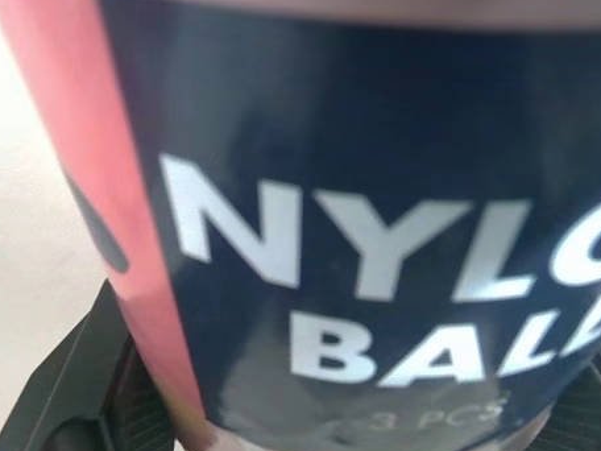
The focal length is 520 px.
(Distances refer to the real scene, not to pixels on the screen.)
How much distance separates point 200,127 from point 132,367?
3.3 centimetres

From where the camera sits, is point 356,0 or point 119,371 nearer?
point 356,0

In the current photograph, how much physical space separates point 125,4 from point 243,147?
1.5cm

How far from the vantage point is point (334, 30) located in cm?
3.9

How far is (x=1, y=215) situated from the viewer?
14.0cm

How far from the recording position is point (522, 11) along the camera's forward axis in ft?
0.124

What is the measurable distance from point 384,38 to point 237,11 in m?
0.011

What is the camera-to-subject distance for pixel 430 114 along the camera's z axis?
0.041 meters

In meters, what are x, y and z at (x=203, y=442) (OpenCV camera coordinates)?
(-0.012, 0.028, 0.065)

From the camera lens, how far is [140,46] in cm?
4.3

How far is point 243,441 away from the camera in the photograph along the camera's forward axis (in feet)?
0.196

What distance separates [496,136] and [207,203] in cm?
2.6

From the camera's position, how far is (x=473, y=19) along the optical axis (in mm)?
38

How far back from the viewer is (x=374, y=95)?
0.041 meters

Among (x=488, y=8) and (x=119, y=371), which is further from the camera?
(x=119, y=371)

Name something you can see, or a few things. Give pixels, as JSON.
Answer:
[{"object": "tube", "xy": [390, 185]}]

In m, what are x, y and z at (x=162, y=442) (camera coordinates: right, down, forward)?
(-0.019, 0.029, 0.068)
